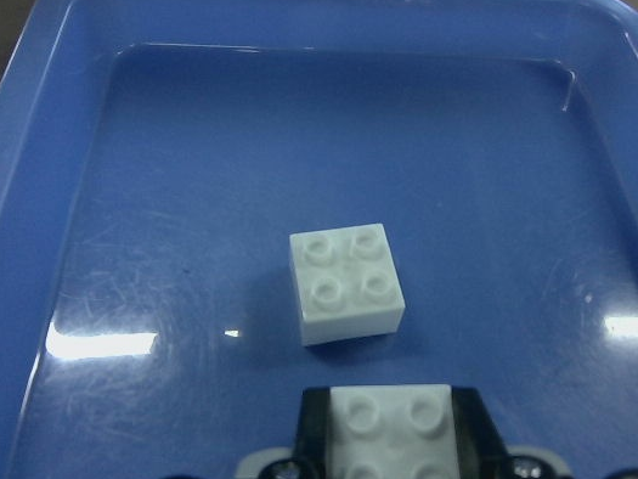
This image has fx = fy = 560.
Q1. Which is the more distant of the point at <297, 229> and the point at <402, 433>?
A1. point at <297, 229>

Q2. How do the point at <221, 189> and the point at <311, 279> compare, which is closer to the camera?
A2. point at <311, 279>

Q3. how far away is the point at <430, 242> from the camera in this shot
Report lengths in cm.
A3. 21.1

Q4. What's the distance from my viewpoint to the point at <555, 371>? Report lengths in cm.
A4. 18.5

